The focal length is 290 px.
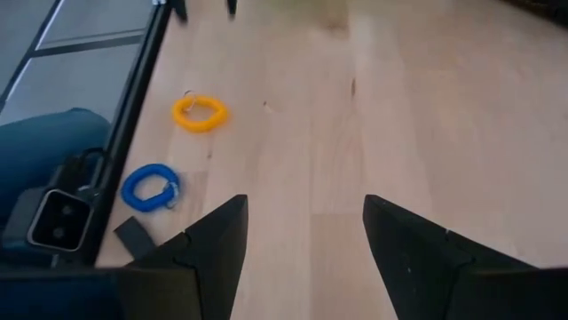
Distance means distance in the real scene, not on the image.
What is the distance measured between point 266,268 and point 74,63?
2068 mm

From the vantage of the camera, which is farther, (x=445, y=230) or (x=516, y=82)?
(x=516, y=82)

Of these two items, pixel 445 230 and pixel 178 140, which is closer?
pixel 445 230

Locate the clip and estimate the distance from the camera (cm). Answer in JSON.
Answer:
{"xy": [134, 236], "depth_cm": 23.8}

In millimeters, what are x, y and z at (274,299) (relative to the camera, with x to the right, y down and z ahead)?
(-6, 102, 210)

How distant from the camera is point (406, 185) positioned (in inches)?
9.04

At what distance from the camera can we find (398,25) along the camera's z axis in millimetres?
307

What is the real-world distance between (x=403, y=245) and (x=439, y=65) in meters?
0.254

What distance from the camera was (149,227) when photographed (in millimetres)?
254

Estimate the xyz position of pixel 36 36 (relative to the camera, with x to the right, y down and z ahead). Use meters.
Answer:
(-1.676, -0.835, 1.953)

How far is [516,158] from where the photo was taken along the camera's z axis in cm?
22.3

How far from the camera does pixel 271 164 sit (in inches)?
10.23

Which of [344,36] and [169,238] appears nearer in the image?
[169,238]

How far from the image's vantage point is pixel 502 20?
0.934 feet

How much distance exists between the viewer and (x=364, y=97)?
0.898ft

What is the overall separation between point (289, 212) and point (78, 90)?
6.039ft

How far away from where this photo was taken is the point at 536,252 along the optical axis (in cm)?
19.3

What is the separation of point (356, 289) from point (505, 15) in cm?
30.3
